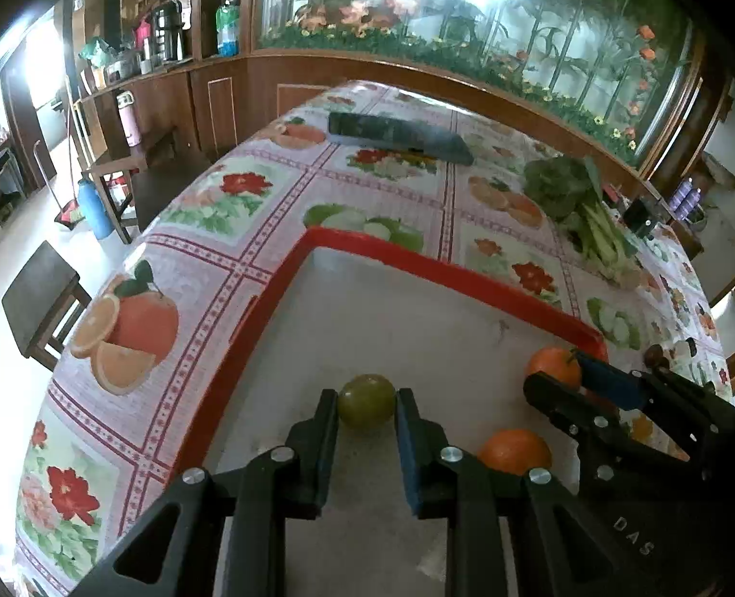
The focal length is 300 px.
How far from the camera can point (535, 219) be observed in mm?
262

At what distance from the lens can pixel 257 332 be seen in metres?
0.129

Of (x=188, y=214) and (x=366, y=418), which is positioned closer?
(x=366, y=418)

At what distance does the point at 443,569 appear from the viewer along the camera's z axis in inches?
3.49

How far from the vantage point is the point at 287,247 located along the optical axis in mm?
183

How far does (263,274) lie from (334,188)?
102mm

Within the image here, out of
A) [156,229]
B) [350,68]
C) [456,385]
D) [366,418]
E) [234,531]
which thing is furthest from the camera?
[350,68]

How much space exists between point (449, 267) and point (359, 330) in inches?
2.34

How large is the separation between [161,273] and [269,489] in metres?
0.150

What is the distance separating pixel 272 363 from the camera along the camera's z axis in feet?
0.449

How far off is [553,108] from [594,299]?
1121 mm

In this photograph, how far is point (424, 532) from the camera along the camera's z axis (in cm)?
10.0

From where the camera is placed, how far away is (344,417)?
11.0cm

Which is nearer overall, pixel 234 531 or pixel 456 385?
pixel 234 531

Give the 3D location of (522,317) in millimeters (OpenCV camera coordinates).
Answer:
(94, 10, 162)

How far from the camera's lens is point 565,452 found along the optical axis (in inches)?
5.05

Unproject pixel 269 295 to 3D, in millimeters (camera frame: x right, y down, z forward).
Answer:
(-46, -2, 133)
